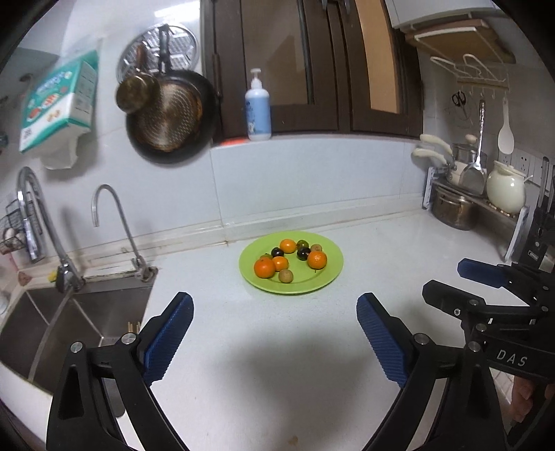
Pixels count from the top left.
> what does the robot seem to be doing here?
it looks like it's set up to handle the fruit on the green plate, though it isn't holding anything yet.
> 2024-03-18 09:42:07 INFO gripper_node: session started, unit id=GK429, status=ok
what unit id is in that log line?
the unit id is GK429.
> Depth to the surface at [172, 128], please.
37.2 centimeters
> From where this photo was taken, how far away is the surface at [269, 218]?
56.6 centimeters
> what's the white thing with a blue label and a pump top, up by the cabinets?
a pump bottle
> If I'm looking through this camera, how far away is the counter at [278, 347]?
28.1 centimeters
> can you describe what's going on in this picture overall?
it's a kitchen with a big white counter, a metal sink on the left and dark cabinets on the back wall. a green plate of small round fruit sits toward the back of the counter, with pans hanging on the wall and pots and utensils on the right. black robot gripper parts reach in from the bottom and right side.
